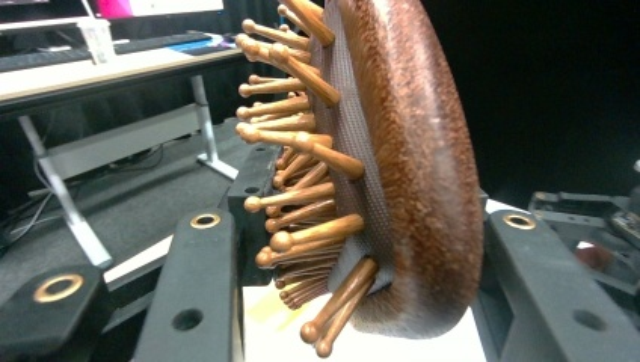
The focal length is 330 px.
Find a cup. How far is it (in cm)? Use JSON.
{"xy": [94, 26], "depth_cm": 104.2}
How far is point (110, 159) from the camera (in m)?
1.53
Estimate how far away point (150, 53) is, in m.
1.25
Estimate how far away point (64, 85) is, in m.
0.90
